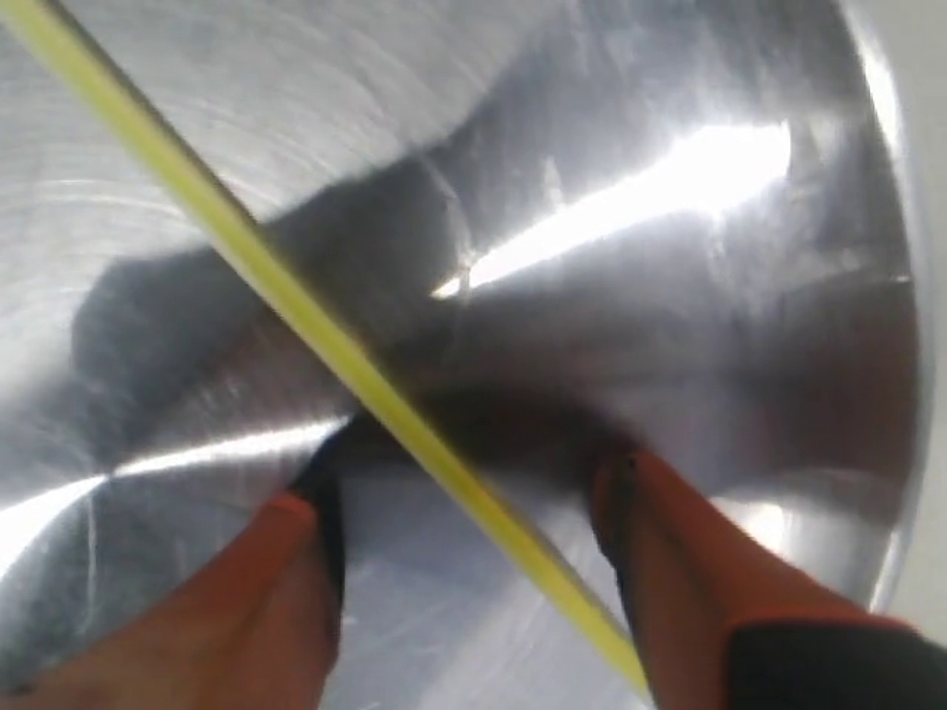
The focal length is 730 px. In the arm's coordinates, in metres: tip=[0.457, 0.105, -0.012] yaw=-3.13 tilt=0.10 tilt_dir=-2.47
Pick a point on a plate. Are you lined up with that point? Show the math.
Plate: at (712, 222)
Going straight down, the gripper lands at: (479, 520)
Gap right in the picture ≈ 0.036 m
Gap up in the picture ≈ 0.050 m
Picture right, in the arm's axes = (cos(yaw), sin(yaw)) = (cos(-3.13), sin(-3.13)) = (-1.000, -0.012)
Picture up, in the arm's axes = (-sin(yaw), cos(yaw)) = (0.012, -1.000)
Move = gap right × picture right + gap up × picture up = 0.036 × (-1.000, -0.012) + 0.050 × (0.012, -1.000) = (-0.035, -0.050) m
Target = tip + move = (0.457, 0.105) + (-0.035, -0.050) = (0.422, 0.055) m
Distance to move = √((-0.035)² + (-0.050)²) = 0.061 m
Lined up (within 0.02 m)? 0.061 ≥ 0.02, so no
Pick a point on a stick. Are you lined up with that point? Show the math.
Stick: at (267, 266)
Going straight down, the gripper lands at: (479, 520)
Gap right in the picture ≈ -0.033 m
Gap up in the picture ≈ 0.042 m
Picture right, in the arm's axes = (cos(yaw), sin(yaw)) = (cos(-3.13), sin(-3.13)) = (-1.000, -0.012)
Picture up, in the arm's axes = (-sin(yaw), cos(yaw)) = (0.012, -1.000)
Move = gap right × picture right + gap up × picture up = -0.033 × (-1.000, -0.012) + 0.042 × (0.012, -1.000) = (0.034, -0.042) m
Target = tip + move = (0.457, 0.105) + (0.034, -0.042) = (0.491, 0.063) m
Distance to move = √(0.034² + (-0.042)²) = 0.054 m
Lined up (within 0.02 m)? 0.054 ≥ 0.02, so no
